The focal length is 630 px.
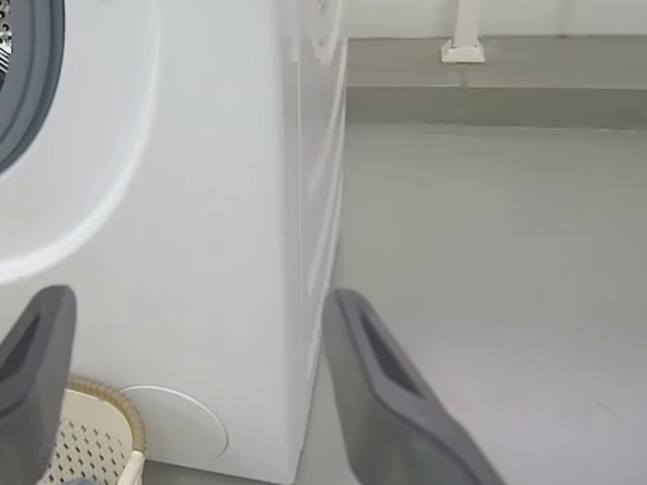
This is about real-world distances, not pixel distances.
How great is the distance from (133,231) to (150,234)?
1.2cm

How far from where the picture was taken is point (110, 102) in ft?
1.209

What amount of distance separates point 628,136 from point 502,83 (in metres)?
0.212

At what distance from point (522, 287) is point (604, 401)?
177 millimetres

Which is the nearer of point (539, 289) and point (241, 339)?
point (241, 339)

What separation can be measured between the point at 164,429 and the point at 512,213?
0.613 metres

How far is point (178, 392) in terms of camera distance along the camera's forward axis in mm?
492

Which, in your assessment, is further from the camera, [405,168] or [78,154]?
[405,168]

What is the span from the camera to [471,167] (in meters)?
1.062

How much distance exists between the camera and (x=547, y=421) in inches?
25.82

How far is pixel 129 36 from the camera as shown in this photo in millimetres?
343

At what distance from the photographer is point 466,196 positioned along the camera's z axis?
0.991 metres

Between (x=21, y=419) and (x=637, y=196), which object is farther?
(x=637, y=196)

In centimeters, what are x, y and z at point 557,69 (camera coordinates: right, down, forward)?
(39.2, -30.0, 120.0)

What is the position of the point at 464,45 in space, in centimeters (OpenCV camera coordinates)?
(24.6, -36.1, 123.5)

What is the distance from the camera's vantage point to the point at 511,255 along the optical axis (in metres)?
0.875

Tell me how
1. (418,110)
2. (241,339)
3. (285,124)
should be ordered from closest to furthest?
(285,124), (241,339), (418,110)

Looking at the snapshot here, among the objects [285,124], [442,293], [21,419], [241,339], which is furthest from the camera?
[442,293]

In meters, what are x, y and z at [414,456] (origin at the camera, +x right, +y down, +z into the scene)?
(0.010, 0.026, 0.079)

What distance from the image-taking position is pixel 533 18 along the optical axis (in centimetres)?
134.1

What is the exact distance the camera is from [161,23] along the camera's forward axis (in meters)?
0.321

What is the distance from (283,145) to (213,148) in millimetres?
40

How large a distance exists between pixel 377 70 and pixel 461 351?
664 millimetres
